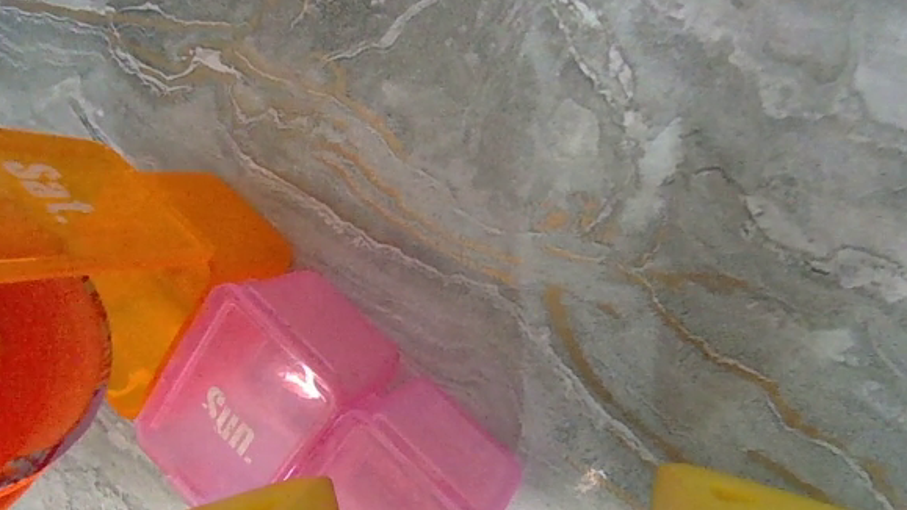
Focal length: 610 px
**Question:** With pixel x increasing to the right, is the image centre's x minus the translucent pink box @ (257, 399)'s x-coordinate negative or positive? Answer in JSON.
**Answer:** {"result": "positive"}

**Question:** Which half, top or bottom, does the orange box @ (187, 243) occupy after the frame is given a three-quarter turn anticlockwise? Answer in JSON.
**Answer:** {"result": "top"}

**Question:** After a pan to centre the translucent pink box @ (257, 399) that goes twice as far as needed, on which side of centre does the translucent pink box @ (257, 399) end up, right or left? Answer in JSON.
**Answer:** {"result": "right"}

